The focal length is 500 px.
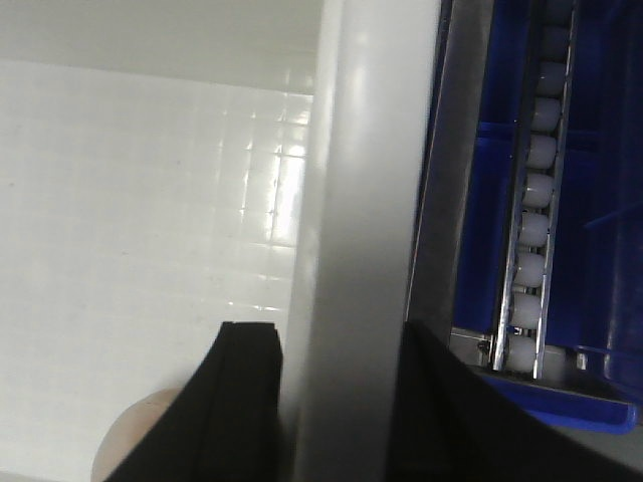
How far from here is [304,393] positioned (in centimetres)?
7.4

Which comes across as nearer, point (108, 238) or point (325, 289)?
point (325, 289)

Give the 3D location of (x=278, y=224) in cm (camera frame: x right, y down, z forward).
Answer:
(-2.8, -0.2, 30.1)

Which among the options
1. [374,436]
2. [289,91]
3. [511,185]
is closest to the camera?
[374,436]

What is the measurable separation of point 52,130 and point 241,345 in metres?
0.27

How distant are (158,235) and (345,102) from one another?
0.25 meters

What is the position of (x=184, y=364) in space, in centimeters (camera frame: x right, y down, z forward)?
(-8.5, 8.3, 30.6)

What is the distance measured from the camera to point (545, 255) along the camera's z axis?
429mm

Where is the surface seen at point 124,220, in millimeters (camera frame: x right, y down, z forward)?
(-121, -5, 303)

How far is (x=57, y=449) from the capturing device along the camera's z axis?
0.31m

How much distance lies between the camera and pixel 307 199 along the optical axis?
82 mm

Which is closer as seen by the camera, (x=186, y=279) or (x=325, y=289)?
(x=325, y=289)

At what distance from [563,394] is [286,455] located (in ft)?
1.20

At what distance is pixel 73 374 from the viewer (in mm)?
311

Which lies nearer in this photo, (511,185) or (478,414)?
(478,414)

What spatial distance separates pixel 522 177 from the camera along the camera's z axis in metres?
0.44

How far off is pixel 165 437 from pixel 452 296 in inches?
13.17

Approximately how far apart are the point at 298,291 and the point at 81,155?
0.912 ft

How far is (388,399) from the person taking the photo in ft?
0.25

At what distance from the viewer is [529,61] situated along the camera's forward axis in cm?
45.4

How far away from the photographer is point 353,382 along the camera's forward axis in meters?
0.07

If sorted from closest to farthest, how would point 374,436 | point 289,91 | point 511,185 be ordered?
point 374,436 → point 289,91 → point 511,185

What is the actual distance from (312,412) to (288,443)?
18mm
